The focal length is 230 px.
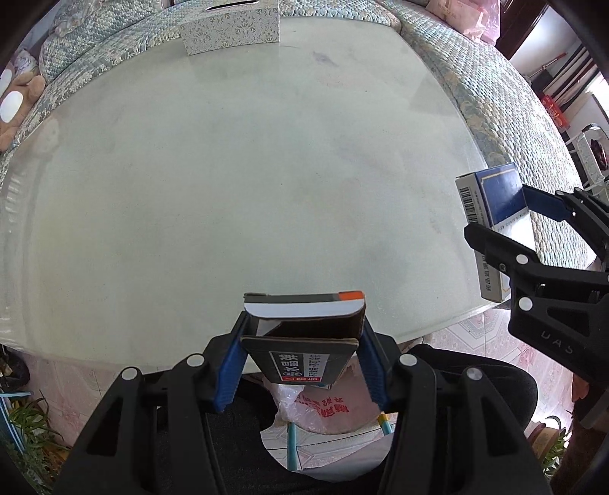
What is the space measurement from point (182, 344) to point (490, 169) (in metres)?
0.308

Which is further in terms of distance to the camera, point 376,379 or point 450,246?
point 450,246

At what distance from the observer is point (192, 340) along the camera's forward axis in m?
0.215

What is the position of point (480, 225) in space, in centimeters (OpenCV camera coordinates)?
(10.5, -1.8, 10.8)

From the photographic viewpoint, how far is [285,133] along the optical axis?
259 millimetres

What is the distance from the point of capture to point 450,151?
0.272 meters

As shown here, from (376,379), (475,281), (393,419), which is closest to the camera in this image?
(376,379)

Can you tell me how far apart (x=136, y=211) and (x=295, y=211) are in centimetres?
19.9

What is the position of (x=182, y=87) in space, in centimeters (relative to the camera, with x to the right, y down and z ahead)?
(-19.7, -27.8, 27.2)

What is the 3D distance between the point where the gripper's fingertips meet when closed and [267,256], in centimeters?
11.3

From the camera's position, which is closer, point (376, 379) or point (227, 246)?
point (376, 379)

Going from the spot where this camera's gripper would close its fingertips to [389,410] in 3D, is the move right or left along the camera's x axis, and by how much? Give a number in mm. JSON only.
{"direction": "right", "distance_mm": 29}

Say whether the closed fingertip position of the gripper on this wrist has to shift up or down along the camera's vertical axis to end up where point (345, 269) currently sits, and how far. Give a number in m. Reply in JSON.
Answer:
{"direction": "up", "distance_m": 0.022}

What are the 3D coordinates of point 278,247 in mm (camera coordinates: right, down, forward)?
(-23, -9, 235)

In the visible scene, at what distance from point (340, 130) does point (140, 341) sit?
13.91 inches

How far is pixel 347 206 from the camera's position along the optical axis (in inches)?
9.70

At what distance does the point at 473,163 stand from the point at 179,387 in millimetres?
419

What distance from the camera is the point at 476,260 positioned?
0.391 ft

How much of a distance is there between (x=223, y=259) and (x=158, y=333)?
115 millimetres

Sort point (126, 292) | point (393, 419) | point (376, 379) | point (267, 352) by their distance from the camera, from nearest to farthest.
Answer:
1. point (376, 379)
2. point (267, 352)
3. point (126, 292)
4. point (393, 419)

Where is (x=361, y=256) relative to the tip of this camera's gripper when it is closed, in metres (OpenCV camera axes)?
(0.062, -0.034, 0.107)

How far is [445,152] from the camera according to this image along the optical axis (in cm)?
27.0

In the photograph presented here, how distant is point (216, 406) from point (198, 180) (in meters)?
0.247

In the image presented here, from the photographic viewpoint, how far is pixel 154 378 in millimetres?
66

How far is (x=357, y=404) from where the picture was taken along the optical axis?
46.5 centimetres

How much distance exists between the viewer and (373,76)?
29.1 centimetres

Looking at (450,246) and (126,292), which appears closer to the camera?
(126,292)
